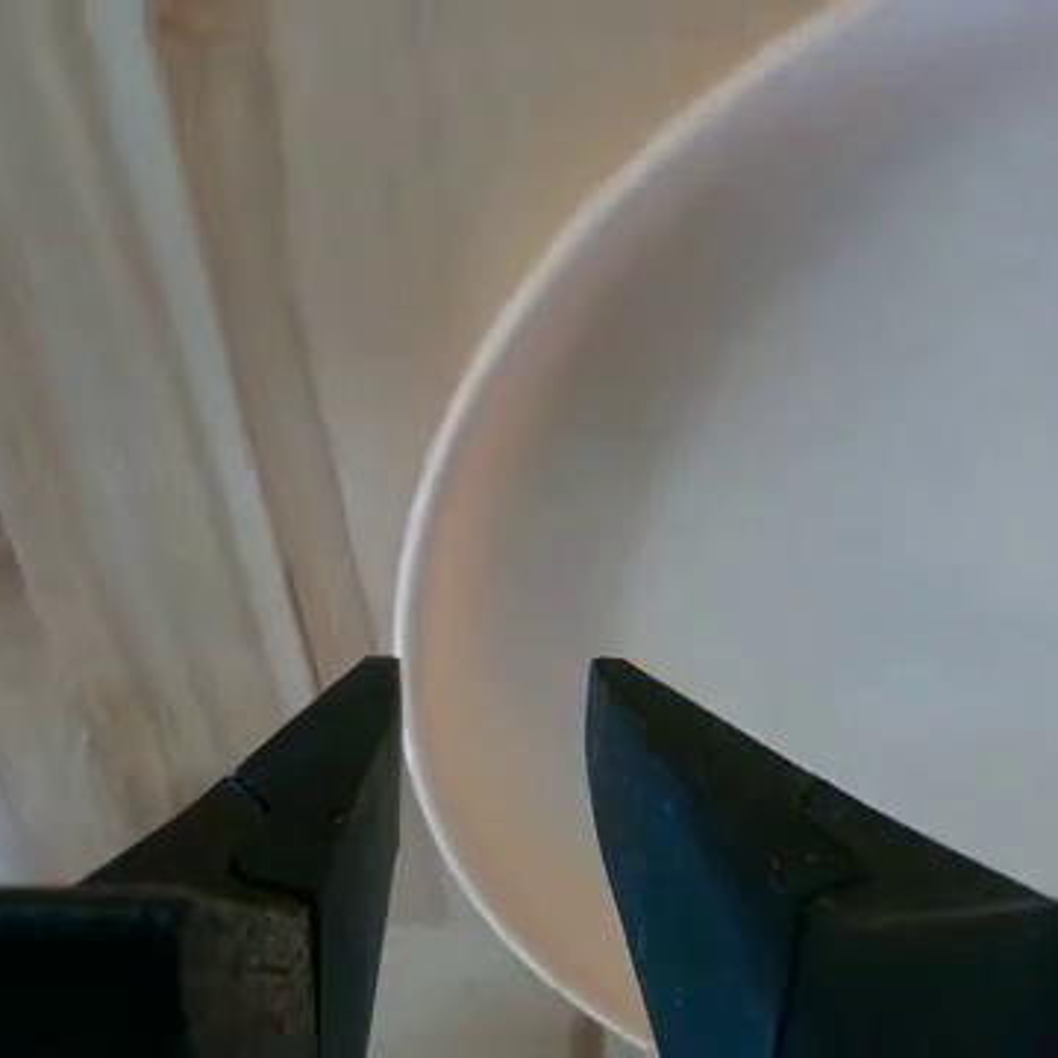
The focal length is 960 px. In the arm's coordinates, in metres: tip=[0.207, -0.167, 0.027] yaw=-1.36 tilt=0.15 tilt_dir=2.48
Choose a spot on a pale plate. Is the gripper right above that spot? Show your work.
Pale plate: pixel (891, 456)
Where the gripper would land: (514, 577)
Gap right in the image ≈ 0.052 m
Gap up in the image ≈ 0.018 m
Image right, in the arm's axes = (cos(yaw), sin(yaw)) = (cos(-1.36), sin(-1.36)) = (0.209, -0.978)
Image up, in the arm's axes = (-sin(yaw), cos(yaw)) = (0.978, 0.209)
Move = gap right × image right + gap up × image up = 0.052 × (0.209, -0.978) + 0.018 × (0.978, 0.209) = (0.028, -0.047) m
Target = tip + move = (0.207, -0.167) + (0.028, -0.047) = (0.235, -0.214) m
Distance to move = √(0.028² + (-0.047)²) = 0.055 m
Lined up (within 0.02 m)? 0.055 ≥ 0.02, so no
